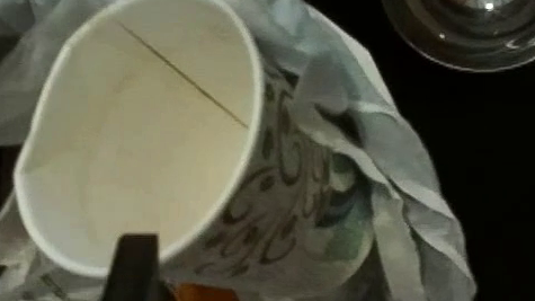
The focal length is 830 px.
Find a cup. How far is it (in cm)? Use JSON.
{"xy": [171, 155], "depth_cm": 26.8}
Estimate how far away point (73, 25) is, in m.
0.263
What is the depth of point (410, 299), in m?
0.301
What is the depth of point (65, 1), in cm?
25.8
